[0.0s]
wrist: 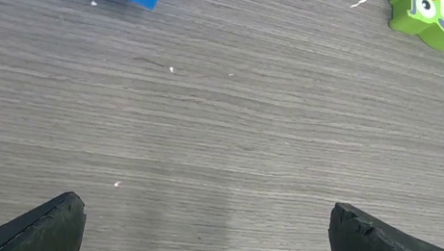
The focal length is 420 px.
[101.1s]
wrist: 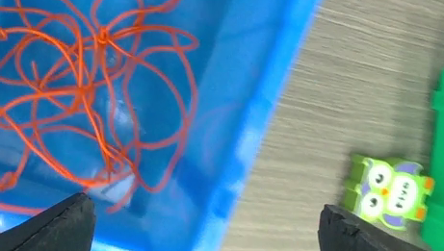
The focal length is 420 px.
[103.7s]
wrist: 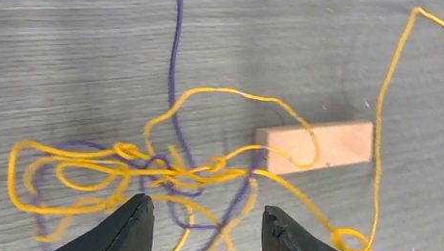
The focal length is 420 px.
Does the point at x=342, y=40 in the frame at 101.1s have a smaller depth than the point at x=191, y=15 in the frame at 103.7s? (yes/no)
no

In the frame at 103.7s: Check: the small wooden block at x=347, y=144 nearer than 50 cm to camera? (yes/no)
yes

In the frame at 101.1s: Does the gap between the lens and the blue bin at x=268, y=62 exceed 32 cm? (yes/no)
no

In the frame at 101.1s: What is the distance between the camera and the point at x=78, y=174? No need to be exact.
about 26 cm

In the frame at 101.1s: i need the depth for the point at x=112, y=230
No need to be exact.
about 24 cm

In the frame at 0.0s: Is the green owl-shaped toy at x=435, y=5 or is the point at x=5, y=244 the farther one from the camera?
the green owl-shaped toy at x=435, y=5

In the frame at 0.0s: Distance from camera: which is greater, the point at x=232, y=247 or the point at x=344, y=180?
the point at x=344, y=180

